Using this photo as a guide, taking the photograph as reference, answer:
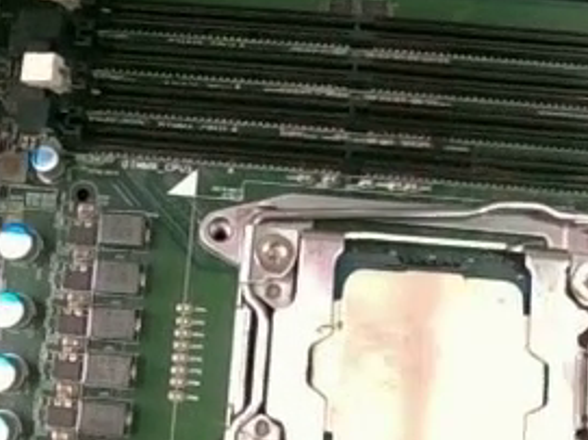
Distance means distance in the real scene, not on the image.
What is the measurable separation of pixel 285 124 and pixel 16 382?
84 mm

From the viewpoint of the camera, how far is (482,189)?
0.661 ft

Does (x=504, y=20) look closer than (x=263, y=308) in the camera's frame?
No

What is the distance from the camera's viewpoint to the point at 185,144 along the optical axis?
0.20m

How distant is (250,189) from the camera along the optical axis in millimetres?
199

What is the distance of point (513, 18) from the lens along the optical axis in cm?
21.0

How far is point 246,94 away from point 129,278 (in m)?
0.05

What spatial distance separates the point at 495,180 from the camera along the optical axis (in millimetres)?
201

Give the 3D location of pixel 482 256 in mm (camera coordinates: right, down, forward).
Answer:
(41, 8, 195)

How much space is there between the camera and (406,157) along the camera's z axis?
20.0cm

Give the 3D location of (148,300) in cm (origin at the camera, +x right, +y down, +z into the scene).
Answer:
(-3.3, 1.8, 19.3)

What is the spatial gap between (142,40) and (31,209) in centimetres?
4.8

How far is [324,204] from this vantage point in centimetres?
19.7

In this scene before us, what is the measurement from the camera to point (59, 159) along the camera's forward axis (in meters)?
0.19

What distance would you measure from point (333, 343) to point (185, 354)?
0.03 meters

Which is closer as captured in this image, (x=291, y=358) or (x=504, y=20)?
(x=291, y=358)

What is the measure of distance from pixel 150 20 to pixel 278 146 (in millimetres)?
42

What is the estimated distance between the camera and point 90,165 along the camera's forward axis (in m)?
0.20

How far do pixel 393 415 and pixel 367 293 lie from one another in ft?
0.09

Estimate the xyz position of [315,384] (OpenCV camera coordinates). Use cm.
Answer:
(0.4, 3.6, 18.5)
